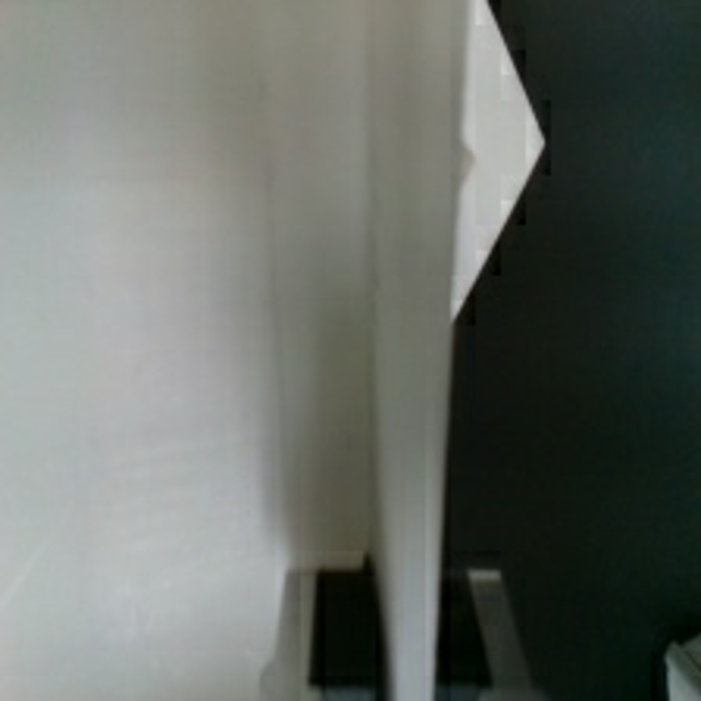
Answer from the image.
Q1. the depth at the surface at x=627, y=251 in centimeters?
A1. 23.5 cm.

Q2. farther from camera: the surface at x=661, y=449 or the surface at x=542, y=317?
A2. The surface at x=661, y=449.

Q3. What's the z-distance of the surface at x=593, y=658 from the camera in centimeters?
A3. 30.6 cm.

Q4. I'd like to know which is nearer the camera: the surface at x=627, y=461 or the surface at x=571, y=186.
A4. The surface at x=571, y=186.

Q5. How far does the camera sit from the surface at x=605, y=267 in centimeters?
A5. 23.4 cm.

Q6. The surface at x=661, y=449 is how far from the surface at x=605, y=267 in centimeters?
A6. 8.8 cm.

